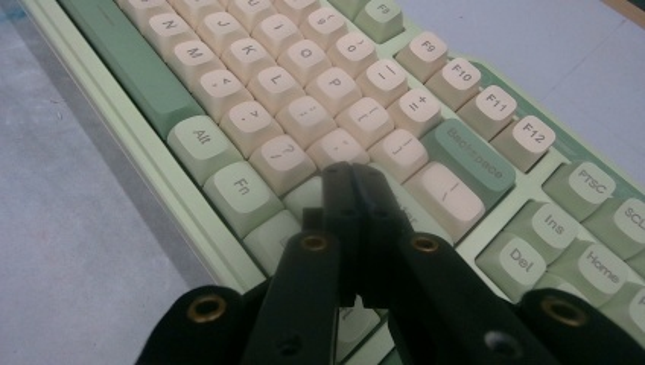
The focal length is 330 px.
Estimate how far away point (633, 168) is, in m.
0.191
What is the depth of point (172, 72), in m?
0.131
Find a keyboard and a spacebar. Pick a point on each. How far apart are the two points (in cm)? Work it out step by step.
Keyboard: at (247, 92), depth ≈ 12.7 cm
Spacebar: at (166, 104), depth ≈ 11.6 cm
Offset across the image ≈ 2.7 cm
Depth offset = 12.7 − 11.6 = 1.1 cm
Total distance = √(offset across the image² + depth offset²) = √(2.7² + 1.1²) = 2.9 cm
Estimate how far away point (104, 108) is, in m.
0.122
